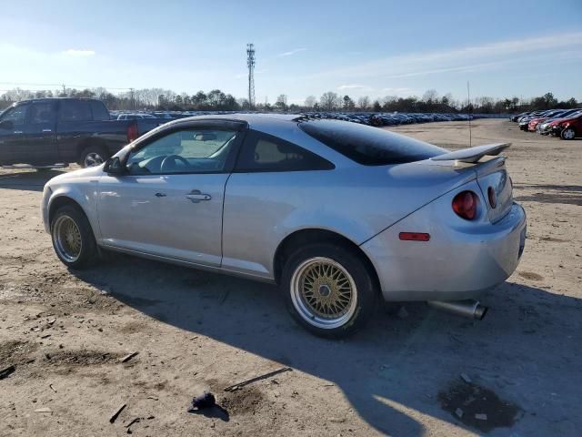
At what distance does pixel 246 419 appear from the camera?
2.79 m

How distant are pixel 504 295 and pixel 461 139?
25.3 meters

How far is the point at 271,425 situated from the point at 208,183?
2.08 m

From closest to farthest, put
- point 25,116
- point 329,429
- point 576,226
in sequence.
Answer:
point 329,429 → point 576,226 → point 25,116

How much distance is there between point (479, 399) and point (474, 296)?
70 centimetres

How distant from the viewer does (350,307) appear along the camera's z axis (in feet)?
11.9

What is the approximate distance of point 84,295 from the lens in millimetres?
4641

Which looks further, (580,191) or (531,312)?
(580,191)

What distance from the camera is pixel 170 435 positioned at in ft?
8.69

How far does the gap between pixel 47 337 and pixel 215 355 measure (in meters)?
1.34

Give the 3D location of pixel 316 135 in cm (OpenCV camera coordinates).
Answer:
(20, -65, 391)

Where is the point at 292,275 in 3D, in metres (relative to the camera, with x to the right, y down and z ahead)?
(0.01, 0.43, 3.77)

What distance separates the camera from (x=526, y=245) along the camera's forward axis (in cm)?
603

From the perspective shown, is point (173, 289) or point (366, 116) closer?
point (173, 289)

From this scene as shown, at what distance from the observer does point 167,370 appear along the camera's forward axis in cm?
331

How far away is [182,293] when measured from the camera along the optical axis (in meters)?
4.70

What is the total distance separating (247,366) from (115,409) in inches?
34.6

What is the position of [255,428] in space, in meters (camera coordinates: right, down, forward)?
(-0.19, 1.14, 2.71)

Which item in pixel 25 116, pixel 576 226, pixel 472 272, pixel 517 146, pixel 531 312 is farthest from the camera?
pixel 517 146

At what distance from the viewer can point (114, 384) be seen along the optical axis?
3.15 meters

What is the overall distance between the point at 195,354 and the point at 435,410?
1655mm

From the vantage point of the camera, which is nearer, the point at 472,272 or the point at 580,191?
the point at 472,272

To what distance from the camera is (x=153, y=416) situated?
282cm
